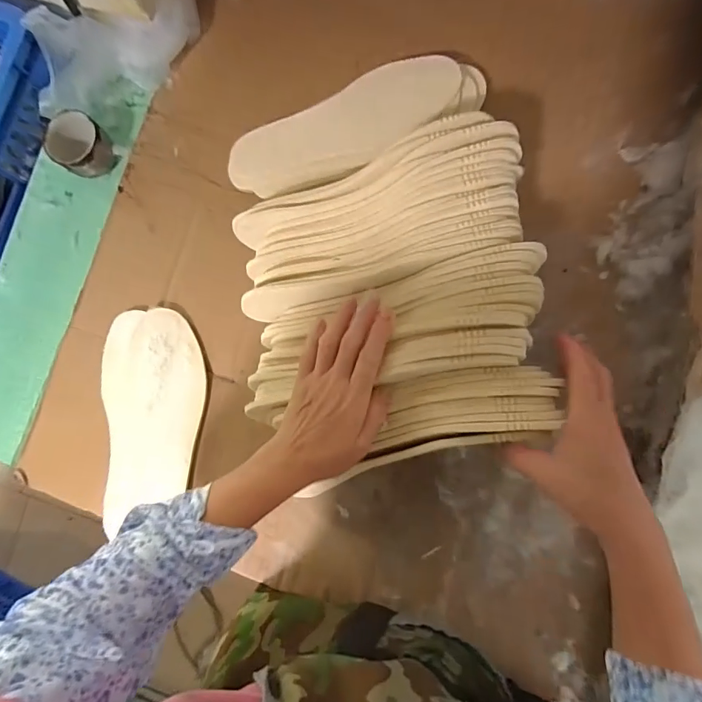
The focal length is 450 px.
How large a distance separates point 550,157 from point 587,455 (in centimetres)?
31.5

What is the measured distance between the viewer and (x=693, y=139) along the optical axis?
0.417 meters

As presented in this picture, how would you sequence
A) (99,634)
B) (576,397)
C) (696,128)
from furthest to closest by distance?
(696,128), (576,397), (99,634)

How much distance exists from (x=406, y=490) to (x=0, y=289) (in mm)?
527

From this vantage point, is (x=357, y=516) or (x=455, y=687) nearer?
(x=455, y=687)

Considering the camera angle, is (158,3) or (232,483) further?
(158,3)

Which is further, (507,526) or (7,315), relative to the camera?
(7,315)

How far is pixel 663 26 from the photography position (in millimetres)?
468

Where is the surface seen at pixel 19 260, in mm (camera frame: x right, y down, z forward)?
(-396, -108, 533)

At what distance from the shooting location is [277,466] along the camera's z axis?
364 mm

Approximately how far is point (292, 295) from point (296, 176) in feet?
0.455

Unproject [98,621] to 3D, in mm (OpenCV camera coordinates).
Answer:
(-164, 176, 290)

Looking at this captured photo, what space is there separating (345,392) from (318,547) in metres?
0.197

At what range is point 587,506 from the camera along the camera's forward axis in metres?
0.314

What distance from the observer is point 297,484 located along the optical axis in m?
0.361

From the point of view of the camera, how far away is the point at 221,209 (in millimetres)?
514

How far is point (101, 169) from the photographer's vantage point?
520 mm

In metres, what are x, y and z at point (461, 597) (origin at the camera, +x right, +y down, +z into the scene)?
(0.109, 0.244, 0.440)

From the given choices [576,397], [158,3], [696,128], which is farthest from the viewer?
[158,3]

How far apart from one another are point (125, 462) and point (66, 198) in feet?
1.068

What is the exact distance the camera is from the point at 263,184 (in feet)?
1.561

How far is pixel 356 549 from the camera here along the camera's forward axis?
457 millimetres

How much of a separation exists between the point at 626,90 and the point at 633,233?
0.154 meters
